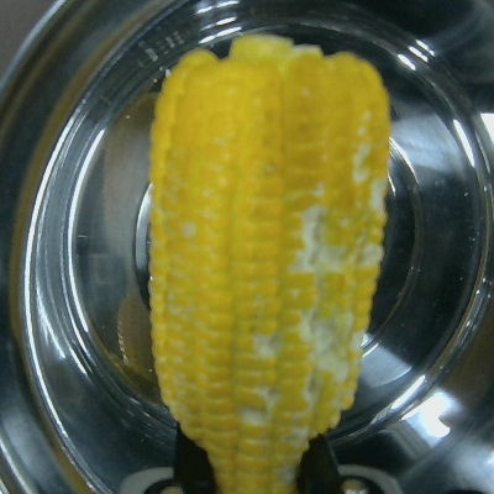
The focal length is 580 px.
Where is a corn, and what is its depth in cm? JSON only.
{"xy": [269, 135], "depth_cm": 10.7}
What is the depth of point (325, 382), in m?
0.13
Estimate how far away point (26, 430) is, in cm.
17.6
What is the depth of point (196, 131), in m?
0.11
